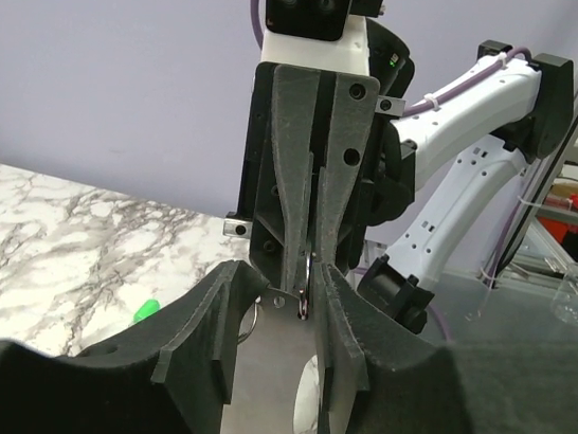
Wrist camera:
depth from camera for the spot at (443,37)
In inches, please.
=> 26.2 in
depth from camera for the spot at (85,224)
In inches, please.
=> 28.2 in
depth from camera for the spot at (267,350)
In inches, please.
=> 21.9 in
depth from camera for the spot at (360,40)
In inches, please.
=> 8.2 in
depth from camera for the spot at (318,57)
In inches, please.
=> 8.1 in
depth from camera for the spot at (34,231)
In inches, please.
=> 26.4 in
